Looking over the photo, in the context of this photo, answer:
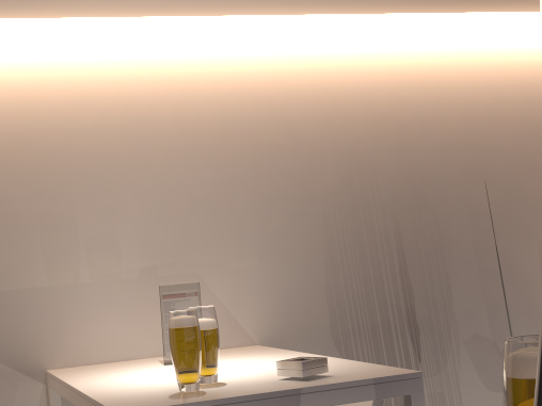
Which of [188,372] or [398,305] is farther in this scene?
[398,305]

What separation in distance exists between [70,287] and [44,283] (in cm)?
12

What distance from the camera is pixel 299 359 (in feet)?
10.3

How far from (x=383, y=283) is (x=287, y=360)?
1661 millimetres

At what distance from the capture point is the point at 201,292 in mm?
4343

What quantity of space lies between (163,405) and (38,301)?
4.99ft

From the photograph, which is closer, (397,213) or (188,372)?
(188,372)

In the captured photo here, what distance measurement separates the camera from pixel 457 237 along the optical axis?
15.9ft

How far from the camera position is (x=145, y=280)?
4.25m

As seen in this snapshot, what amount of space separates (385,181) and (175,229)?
3.61ft

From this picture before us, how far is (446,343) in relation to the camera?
15.7 feet

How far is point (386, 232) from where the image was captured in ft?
15.5

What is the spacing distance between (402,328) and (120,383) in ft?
5.87

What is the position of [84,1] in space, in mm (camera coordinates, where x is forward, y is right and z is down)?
(3870, -758, -817)

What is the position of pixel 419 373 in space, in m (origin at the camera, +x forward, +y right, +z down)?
(3.03, 0.47, 0.54)

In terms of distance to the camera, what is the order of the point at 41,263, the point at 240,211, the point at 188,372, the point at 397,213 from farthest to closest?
1. the point at 397,213
2. the point at 240,211
3. the point at 41,263
4. the point at 188,372

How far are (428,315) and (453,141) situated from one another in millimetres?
892

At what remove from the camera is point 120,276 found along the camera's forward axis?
4.21 metres

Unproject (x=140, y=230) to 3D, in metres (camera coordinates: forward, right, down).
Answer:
(4.27, -0.59, 0.13)

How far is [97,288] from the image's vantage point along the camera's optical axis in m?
4.17

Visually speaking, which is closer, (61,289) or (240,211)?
(61,289)

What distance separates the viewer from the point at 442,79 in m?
4.90

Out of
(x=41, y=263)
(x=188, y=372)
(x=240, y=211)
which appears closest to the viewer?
(x=188, y=372)
